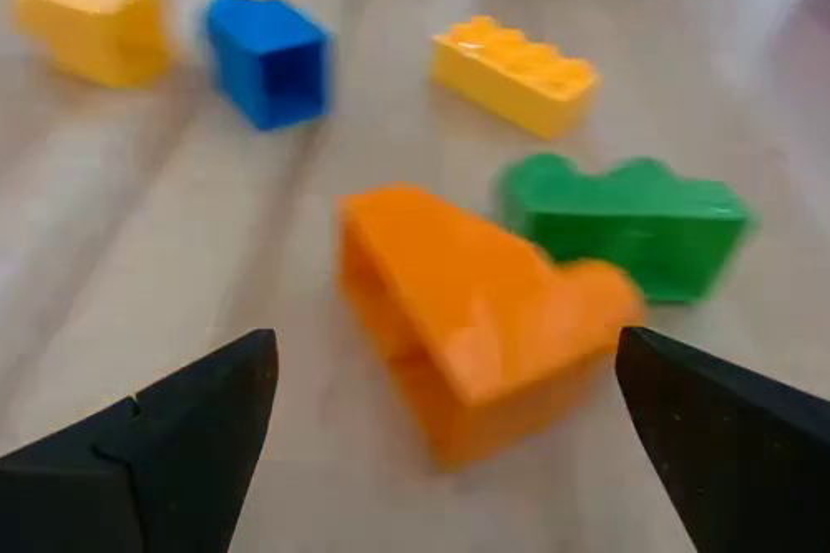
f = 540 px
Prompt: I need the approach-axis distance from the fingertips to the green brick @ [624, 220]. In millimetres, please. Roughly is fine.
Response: 39 mm.

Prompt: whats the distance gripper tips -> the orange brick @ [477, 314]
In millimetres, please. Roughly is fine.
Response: 10 mm.

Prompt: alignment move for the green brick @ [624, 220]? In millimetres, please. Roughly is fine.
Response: Right: 50 mm, up: 15 mm.

